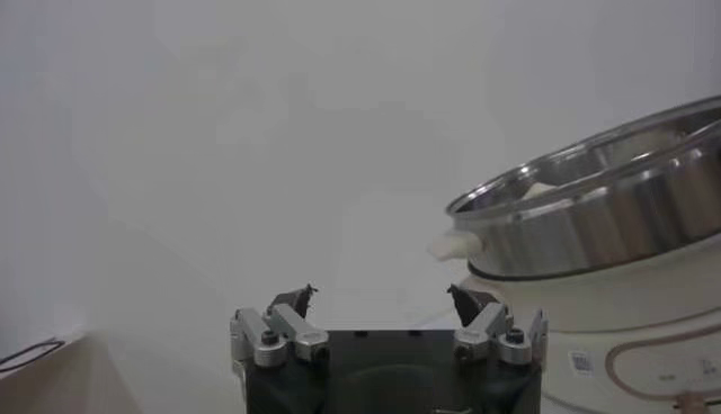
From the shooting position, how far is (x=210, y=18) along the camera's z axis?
0.681 meters

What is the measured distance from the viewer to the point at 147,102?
691 millimetres

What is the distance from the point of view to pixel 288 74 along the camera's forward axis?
69.4cm

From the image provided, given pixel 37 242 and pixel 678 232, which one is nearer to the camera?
pixel 678 232

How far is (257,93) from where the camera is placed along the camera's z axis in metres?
0.695

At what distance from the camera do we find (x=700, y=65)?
73.4 centimetres

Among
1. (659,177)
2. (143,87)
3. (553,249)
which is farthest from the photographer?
(143,87)

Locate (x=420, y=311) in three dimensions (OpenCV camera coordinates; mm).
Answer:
(117, 205, 742)

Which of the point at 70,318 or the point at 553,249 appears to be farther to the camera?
the point at 70,318

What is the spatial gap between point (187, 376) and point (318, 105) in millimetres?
599

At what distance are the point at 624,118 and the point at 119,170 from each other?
99.0 cm

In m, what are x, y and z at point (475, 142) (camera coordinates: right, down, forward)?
(0.220, -0.128, 0.716)

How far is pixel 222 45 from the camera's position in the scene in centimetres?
68.6

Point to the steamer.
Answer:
[597, 215]

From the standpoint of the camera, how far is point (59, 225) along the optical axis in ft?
2.325

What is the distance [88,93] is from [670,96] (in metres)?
1.131

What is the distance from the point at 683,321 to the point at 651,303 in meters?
0.026

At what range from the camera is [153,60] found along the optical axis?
0.684 meters
